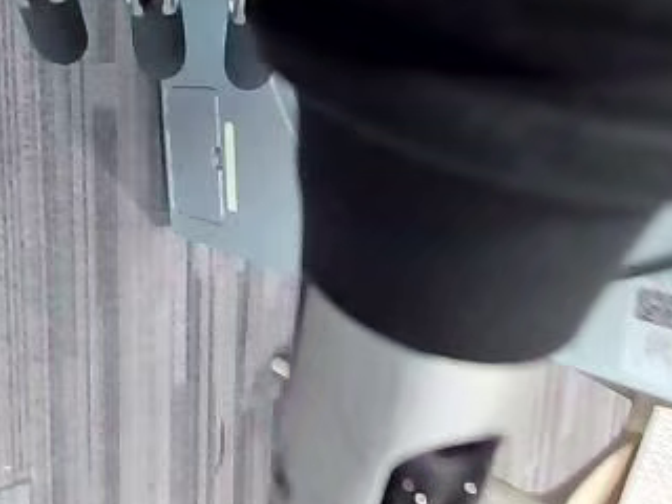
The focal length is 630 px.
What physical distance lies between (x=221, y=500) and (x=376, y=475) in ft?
3.104

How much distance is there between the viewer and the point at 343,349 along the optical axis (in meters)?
0.063

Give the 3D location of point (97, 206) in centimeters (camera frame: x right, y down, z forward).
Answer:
(-26.6, -4.9, 67.6)

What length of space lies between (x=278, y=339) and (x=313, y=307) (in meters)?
0.892

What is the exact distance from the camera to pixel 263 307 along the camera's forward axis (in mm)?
907

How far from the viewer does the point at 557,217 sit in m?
0.056

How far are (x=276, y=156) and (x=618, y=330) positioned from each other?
0.303 metres

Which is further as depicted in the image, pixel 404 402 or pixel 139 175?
pixel 139 175

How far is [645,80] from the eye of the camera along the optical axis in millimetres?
48

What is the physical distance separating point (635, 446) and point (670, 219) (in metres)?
0.538

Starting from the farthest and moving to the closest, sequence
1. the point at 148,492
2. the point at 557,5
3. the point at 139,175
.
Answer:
the point at 148,492, the point at 139,175, the point at 557,5

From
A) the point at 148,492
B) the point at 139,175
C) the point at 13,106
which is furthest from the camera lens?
the point at 148,492

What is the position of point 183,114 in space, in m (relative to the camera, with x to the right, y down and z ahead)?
(-0.165, -0.148, 0.658)

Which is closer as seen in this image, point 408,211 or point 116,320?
point 408,211

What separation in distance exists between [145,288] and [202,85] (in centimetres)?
26.9

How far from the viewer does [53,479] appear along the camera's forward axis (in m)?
0.721

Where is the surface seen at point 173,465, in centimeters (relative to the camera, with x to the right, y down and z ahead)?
(-21.9, 28.1, 85.2)

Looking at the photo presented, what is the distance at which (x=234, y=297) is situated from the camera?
861mm

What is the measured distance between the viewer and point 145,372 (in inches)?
30.83

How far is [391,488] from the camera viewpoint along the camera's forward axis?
0.211ft

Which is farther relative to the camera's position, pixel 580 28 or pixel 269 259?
pixel 269 259

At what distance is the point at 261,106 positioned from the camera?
57.1 cm
